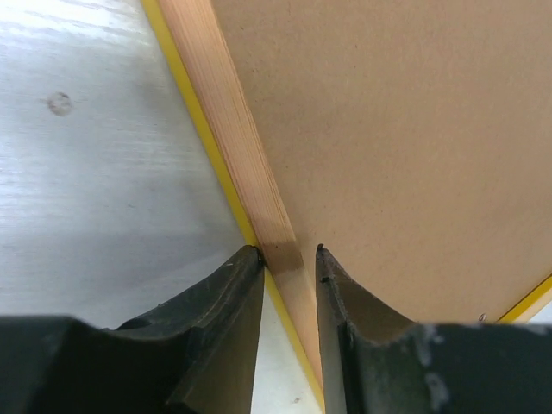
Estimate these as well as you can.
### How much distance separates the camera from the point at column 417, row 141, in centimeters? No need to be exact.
18 centimeters

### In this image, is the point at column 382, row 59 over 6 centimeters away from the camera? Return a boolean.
true

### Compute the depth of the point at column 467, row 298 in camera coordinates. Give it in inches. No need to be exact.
10 inches

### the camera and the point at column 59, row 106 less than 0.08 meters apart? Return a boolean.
false

